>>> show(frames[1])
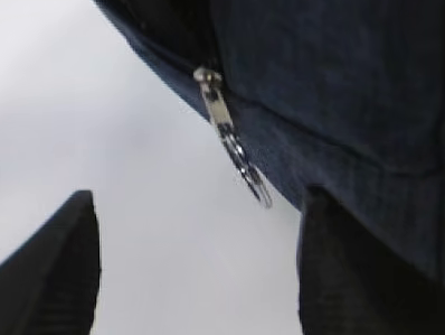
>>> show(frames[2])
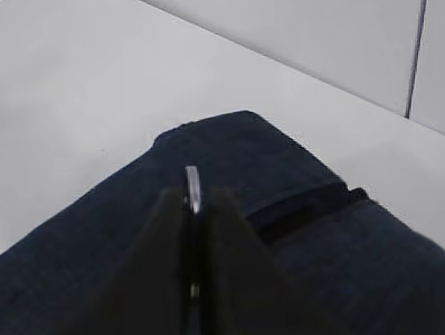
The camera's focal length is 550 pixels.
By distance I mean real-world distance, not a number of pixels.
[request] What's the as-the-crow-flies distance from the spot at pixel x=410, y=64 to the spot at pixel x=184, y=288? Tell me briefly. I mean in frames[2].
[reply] Around 412mm, point to point.
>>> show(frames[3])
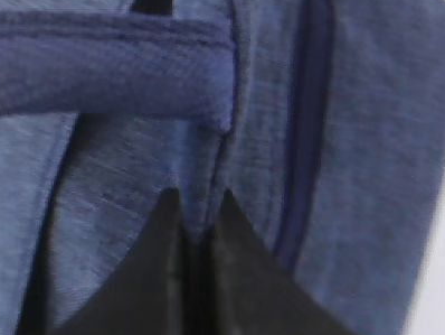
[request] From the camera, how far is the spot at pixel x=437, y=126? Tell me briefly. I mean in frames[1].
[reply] About 95mm.
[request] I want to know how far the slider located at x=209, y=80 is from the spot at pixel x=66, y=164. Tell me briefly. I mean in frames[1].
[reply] About 153mm apart.
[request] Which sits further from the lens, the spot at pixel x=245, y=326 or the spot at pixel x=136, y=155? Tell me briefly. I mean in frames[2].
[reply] The spot at pixel x=136, y=155, by depth.
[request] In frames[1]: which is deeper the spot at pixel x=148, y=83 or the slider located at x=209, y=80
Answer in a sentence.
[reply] I think the spot at pixel x=148, y=83.
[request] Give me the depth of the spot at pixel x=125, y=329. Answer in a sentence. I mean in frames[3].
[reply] It's 72mm away.
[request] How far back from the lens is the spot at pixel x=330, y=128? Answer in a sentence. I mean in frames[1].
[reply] It's roughly 111mm from the lens.
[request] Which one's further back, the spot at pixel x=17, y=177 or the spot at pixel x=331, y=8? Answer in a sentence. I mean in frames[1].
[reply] The more distant is the spot at pixel x=17, y=177.
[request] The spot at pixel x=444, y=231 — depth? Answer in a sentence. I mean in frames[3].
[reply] The camera is 257mm from the spot at pixel x=444, y=231.
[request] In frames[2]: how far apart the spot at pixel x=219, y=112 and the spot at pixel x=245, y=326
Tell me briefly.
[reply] Roughly 462mm.
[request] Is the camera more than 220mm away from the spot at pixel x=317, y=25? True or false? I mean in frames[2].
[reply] true
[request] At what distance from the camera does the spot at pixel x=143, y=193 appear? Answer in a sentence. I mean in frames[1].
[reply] The spot at pixel x=143, y=193 sits about 242mm away.
